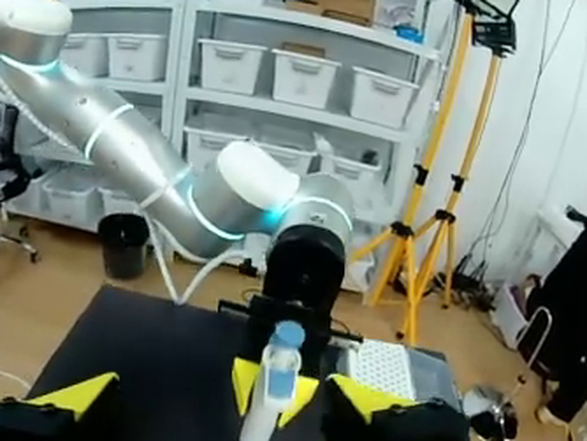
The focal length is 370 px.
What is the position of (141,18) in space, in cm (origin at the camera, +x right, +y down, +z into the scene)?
(-79.5, -116.2, 174.0)

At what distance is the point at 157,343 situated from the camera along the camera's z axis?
1.770ft

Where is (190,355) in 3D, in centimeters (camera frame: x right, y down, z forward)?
(-15.7, 21.2, 53.6)

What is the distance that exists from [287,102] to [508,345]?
6.360ft

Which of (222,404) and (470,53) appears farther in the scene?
(470,53)

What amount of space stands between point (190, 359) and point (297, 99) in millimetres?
1322

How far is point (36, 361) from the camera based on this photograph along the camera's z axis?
1.151 m

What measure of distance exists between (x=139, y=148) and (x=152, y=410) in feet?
1.176

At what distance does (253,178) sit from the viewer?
0.448m

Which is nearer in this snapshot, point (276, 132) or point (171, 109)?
point (171, 109)

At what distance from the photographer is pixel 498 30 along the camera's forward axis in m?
1.413

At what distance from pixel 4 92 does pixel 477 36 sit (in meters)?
2.013

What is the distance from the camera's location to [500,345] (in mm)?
2000

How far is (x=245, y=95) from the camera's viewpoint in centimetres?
159.4

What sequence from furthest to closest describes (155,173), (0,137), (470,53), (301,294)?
(470,53), (0,137), (155,173), (301,294)

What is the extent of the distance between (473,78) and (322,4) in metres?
1.008

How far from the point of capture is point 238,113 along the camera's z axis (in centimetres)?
199.4

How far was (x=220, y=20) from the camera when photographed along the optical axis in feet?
5.926

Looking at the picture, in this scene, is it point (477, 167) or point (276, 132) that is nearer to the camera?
point (276, 132)

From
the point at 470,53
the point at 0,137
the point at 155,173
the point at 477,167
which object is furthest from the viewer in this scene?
the point at 477,167

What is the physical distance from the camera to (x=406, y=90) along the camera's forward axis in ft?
4.995

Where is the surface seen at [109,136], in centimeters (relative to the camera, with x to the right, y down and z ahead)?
(-23.8, -11.6, 43.9)

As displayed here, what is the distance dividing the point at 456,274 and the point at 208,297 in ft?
5.696
